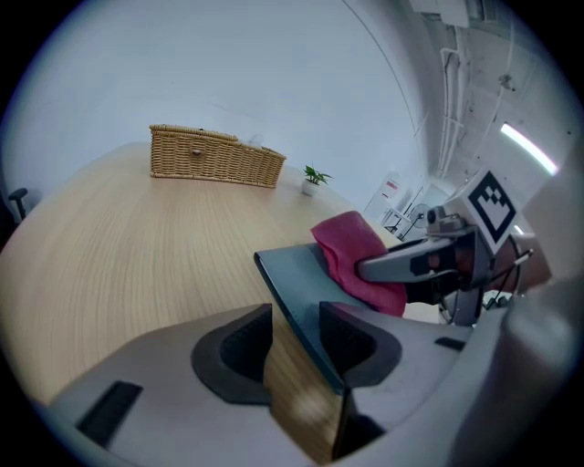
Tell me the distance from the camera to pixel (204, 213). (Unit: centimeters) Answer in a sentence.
It's 17.6 centimeters away.
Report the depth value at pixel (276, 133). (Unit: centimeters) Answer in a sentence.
Pixel (276, 133) sits about 75.6 centimeters away.
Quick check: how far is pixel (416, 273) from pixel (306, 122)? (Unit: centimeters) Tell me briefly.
Best guess: 105.0 centimeters.
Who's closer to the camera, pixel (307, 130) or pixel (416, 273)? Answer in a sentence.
Pretty sure it's pixel (416, 273).
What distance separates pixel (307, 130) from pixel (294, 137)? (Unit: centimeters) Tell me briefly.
Estimated: 11.2 centimeters.
